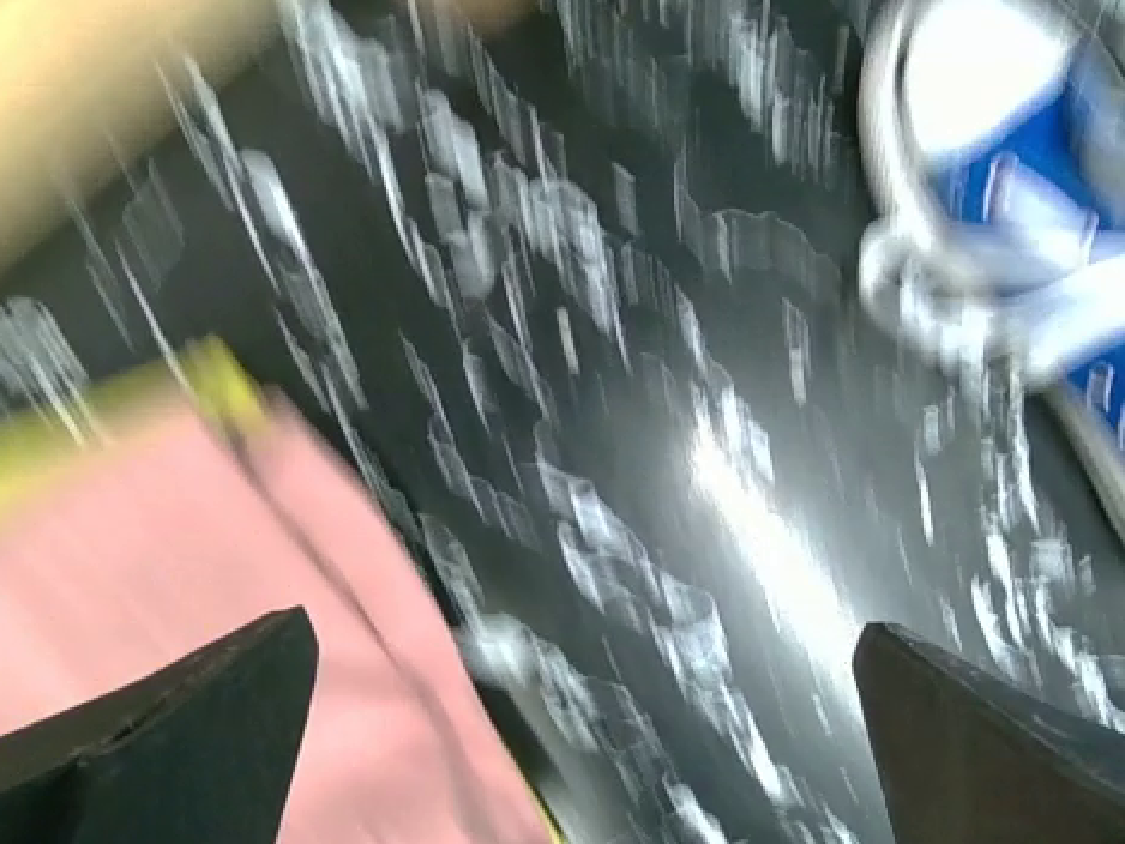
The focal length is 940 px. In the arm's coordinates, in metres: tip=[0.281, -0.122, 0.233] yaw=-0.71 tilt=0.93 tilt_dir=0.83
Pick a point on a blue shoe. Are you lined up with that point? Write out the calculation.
Blue shoe: pixel (1042, 245)
Going straight down, the gripper lands at: (572, 600)
Error right in the picture ≈ 0.161 m
Error up in the picture ≈ 0.125 m
Picture right, in the arm's axes = (cos(yaw), sin(yaw)) = (cos(-0.71), sin(-0.71)) = (0.758, -0.652)
Picture up, in the arm's axes = (-sin(yaw), cos(yaw)) = (0.652, 0.758)
Move = error right · picture right + error up · picture up = 0.161 · (0.758, -0.652) + 0.125 · (0.652, 0.758) = (0.204, -0.010) m
Target = tip + move = (0.281, -0.122) + (0.204, -0.010) = (0.485, -0.132) m
Distance to move = √(0.204² + (-0.010)²) = 0.204 m
Lined up (within 0.02 m)? 0.204 ≥ 0.02, so no
